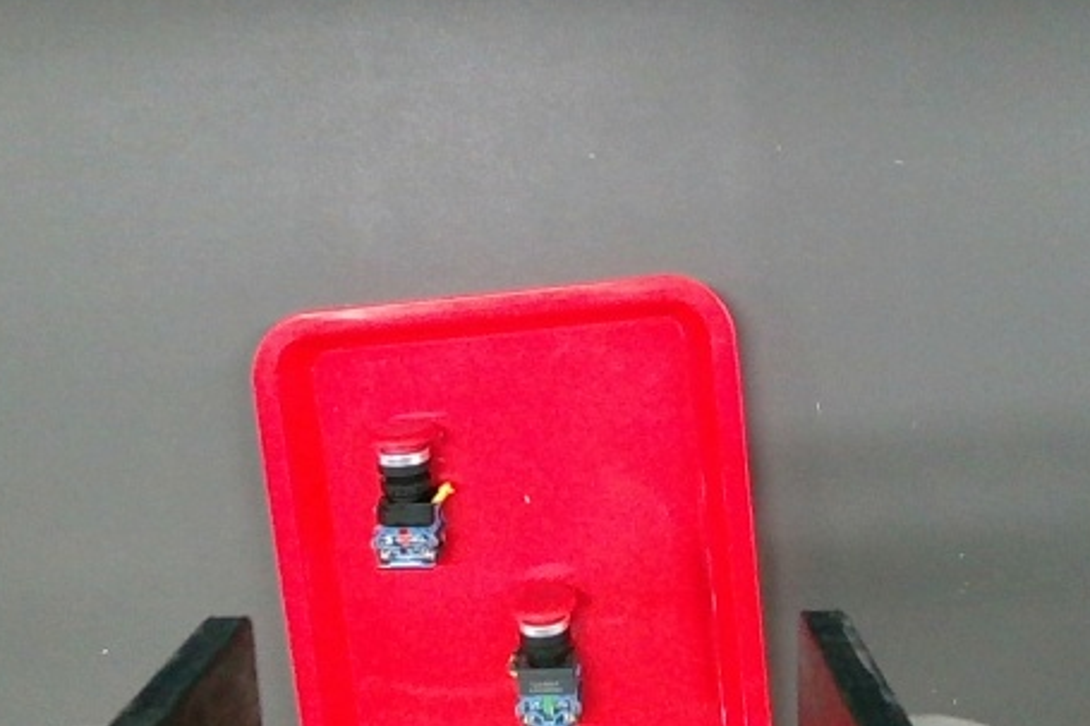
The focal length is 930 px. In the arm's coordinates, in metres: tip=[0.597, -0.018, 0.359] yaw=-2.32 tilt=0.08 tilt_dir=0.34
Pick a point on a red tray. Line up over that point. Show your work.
Red tray: at (585, 403)
Where the gripper would land: (617, 401)
Gap right in the image ≈ -0.018 m
Gap up in the image ≈ -0.001 m
Image right, in the arm's axes = (cos(yaw), sin(yaw)) = (cos(-2.32), sin(-2.32)) = (-0.681, -0.732)
Image up, in the arm's axes = (-sin(yaw), cos(yaw)) = (0.732, -0.681)
Move = gap right × image right + gap up × image up = -0.018 × (-0.681, -0.732) + (-0.001) × (0.732, -0.681) = (0.012, 0.014) m
New position = tip + move = (0.597, -0.018) + (0.012, 0.014) = (0.609, -0.004) m
Distance to move = √(0.012² + 0.014²) = 0.018 m
Lined up to begin with (within 0.02 m)? 0.018 < 0.02, so yes
